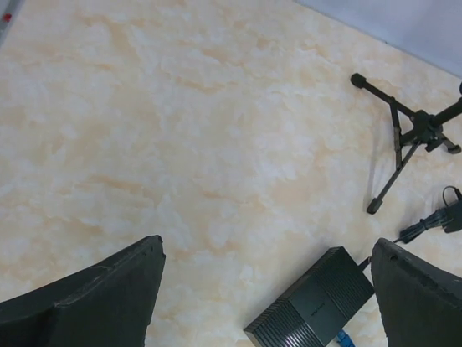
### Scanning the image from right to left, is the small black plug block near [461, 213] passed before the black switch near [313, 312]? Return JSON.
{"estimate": "yes"}

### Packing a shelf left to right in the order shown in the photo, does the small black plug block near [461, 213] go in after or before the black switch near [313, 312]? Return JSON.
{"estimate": "after"}

